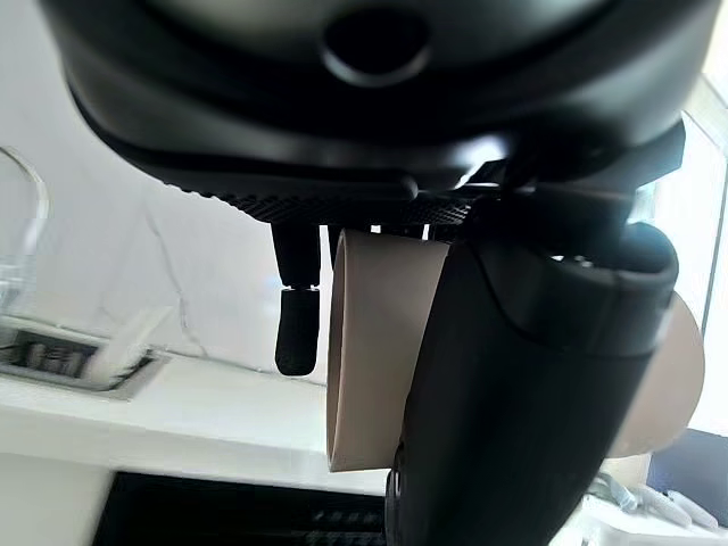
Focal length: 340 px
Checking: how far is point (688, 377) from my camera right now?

around 110 mm

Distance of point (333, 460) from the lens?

around 94 mm

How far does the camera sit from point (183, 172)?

around 63 mm

